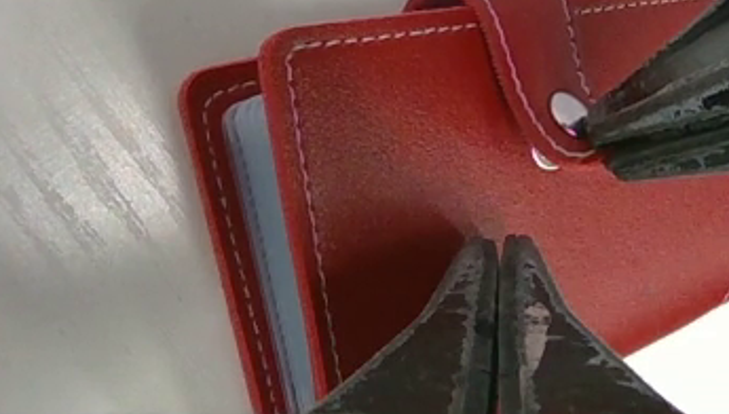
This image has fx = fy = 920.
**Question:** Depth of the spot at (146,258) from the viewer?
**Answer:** approx. 14.6 cm

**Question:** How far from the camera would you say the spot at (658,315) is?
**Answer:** approx. 17.1 cm

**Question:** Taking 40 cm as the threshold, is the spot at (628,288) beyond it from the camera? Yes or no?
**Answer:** no

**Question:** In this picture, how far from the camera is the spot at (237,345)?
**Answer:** approx. 15.4 cm

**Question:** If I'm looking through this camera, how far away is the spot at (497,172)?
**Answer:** approx. 14.8 cm

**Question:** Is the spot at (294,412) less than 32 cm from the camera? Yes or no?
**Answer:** yes

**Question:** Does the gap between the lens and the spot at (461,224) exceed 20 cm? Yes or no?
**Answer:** no

